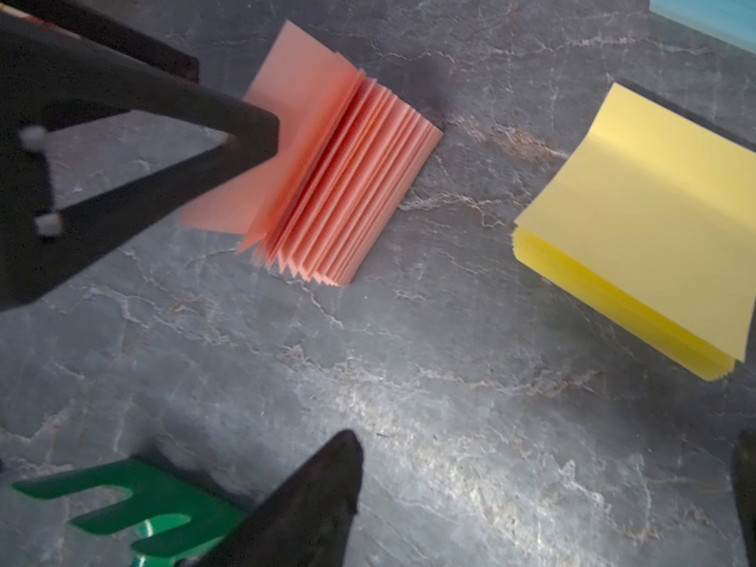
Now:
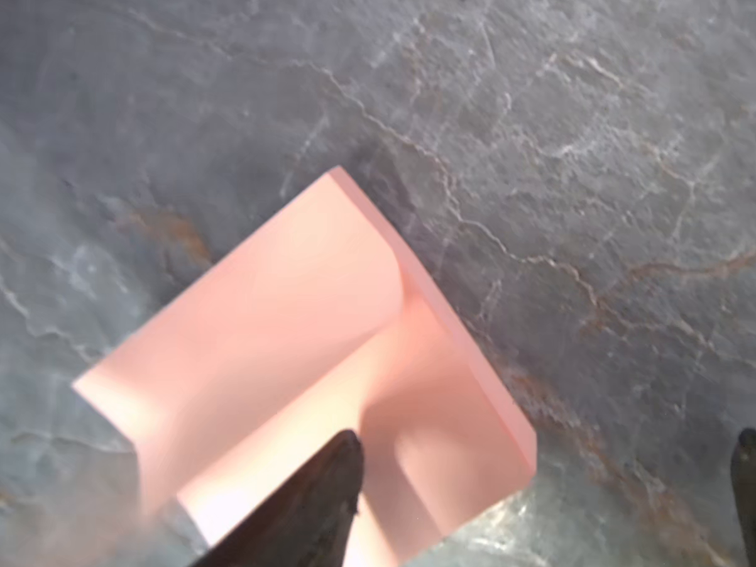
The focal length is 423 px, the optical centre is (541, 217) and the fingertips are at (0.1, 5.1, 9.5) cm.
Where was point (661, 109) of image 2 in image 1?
out of view
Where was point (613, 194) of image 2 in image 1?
[446, 12]
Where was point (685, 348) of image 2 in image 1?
[502, 60]
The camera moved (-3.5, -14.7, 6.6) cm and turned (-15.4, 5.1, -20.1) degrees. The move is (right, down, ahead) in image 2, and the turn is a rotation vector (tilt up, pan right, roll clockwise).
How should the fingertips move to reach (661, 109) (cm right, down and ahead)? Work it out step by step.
Match in image 1: out of view, so can't triangulate
Depth ≈ 9.7 cm
Right of the camera ≈ 2.7 cm
Down from the camera ≈ -2.3 cm
Offset = (right, down, depth) - fingertips = (2.7, -2.3, 9.7) - (0.1, 5.1, 9.5) = (2.6, -7.4, 0.2) cm
Would closing now pinch that exact spot? no
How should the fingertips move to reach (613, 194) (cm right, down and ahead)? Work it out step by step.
Match in image 1: (446, 12)
Lens distortion: small
Corrected for the turn = (446, 12) rotated by (15.4, -5.1, 20.1) degrees = (499, -193)
Disparity in y = -193 - 194 = -387 px
Pixels from centre = -193 - 217 = -410 px
Depth = (focal length * move down - pixels from centre * move ahead) / disparity = (423 * (-14.7) - (-410) * 6.6) / (-387) = (-6218.1 - (-2706)) / (-387) = -3512.1 / (-387) = 9.1 cm
Right of the camera = (x - centre x) * depth / focal length = (613 - 541) * 9.1 / 423 = 1.5 cm
Down from the camera = (y - centre y) * depth / focal length = (194 - 217) * 9.1 / 423 = -0.5 cm
Offset = (right, down, depth) - fingertips = (1.5, -0.5, 9.1) - (0.1, 5.1, 9.5) = (1.4, -5.6, -0.4) cm
Would closing now pinch that exact spot? no
